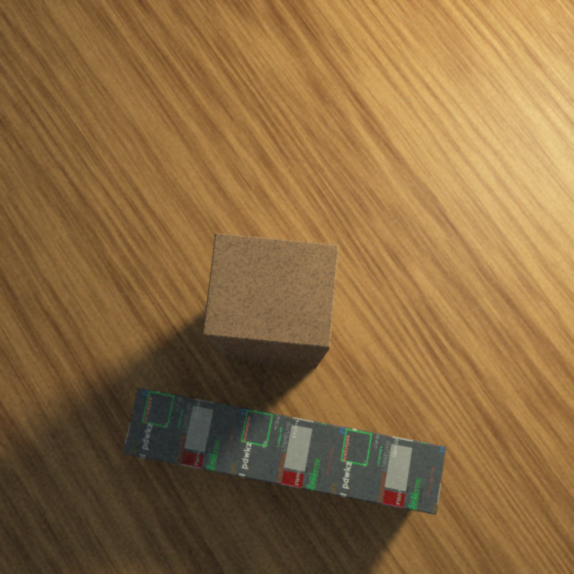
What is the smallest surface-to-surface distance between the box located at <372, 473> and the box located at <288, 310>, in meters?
0.033
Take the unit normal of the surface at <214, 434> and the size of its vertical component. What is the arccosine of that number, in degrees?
0
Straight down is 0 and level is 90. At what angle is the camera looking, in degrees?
11
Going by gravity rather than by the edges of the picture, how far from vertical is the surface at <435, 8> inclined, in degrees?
90
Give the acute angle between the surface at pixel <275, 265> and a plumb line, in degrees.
90
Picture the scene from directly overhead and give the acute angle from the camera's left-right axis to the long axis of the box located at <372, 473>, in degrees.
11
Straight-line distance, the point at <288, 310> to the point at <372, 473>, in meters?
0.149
